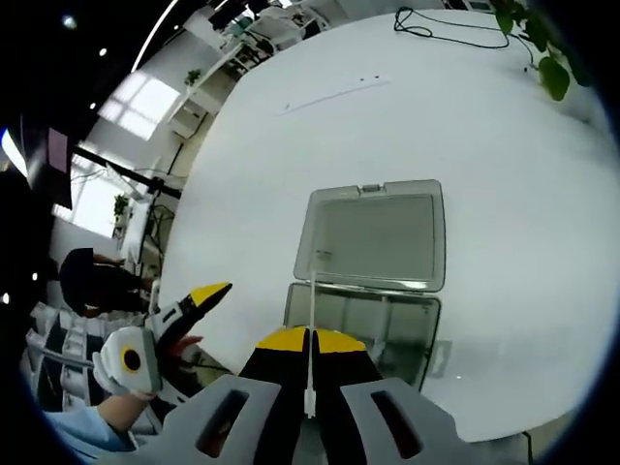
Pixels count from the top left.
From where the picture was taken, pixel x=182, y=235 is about 54 cm away.
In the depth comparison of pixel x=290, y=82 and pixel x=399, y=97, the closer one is pixel x=399, y=97.
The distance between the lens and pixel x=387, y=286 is 18 cm.
